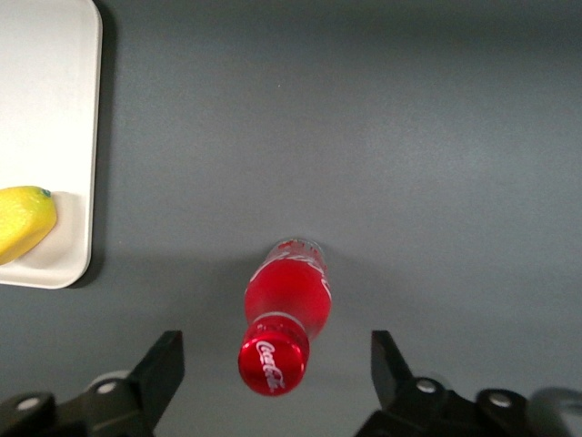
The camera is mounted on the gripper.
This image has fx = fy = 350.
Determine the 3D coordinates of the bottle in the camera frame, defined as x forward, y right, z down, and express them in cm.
(17.5, -0.4, 3.9)
